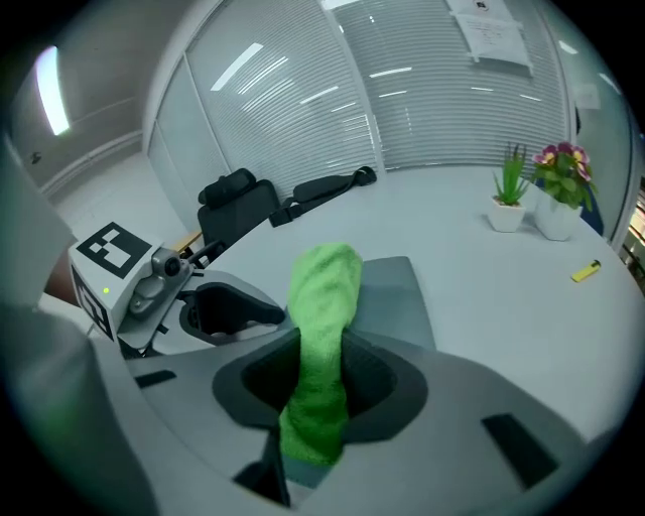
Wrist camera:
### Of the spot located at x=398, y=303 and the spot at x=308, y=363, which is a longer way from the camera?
The spot located at x=398, y=303.

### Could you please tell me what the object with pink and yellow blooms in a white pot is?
A potted flowering plant

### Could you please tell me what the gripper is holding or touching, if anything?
The gripper is touching a green cloth that lies between its jaws.

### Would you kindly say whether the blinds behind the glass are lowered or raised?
The blinds are lowered.

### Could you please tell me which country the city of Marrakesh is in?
Morocco

